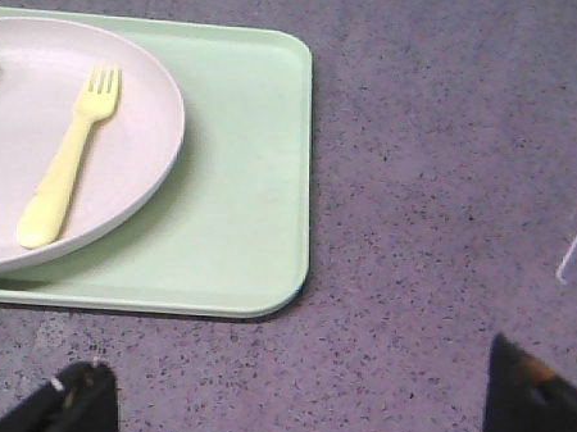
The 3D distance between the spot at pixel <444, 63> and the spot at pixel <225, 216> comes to 23.9 cm.
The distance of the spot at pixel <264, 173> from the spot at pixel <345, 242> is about 7.1 cm.
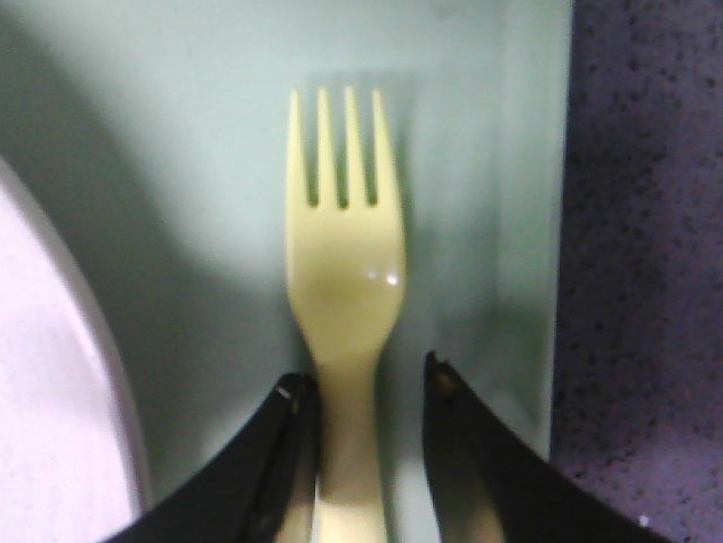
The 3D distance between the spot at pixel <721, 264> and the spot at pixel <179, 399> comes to 12.3 cm.
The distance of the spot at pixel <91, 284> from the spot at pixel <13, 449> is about 4.4 cm.
